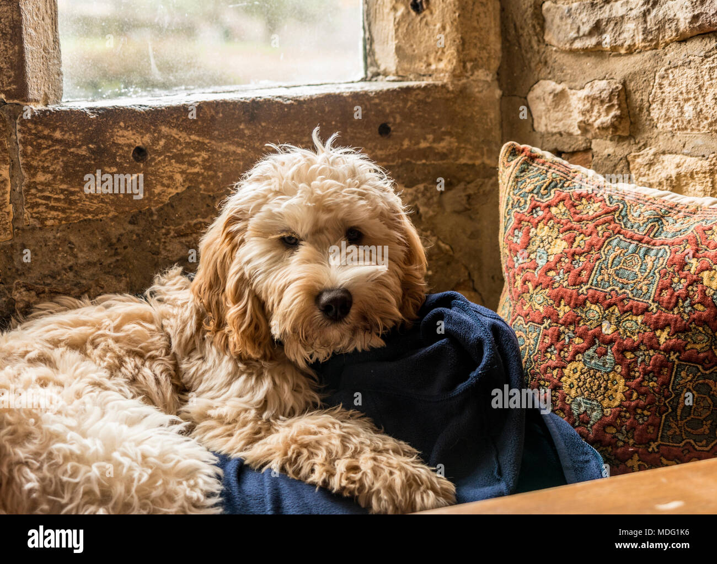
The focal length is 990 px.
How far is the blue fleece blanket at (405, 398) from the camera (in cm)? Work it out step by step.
Endpoints: (224, 508), (594, 448)
Actual size ≈ 38.4 cm
Apparent size = sqrt((594 - 224)^2 + (508 - 448)^2) = 375 px
Depth = focal length * actual size / apparent size = 990 * 38.4 / 375 = 101.4 cm
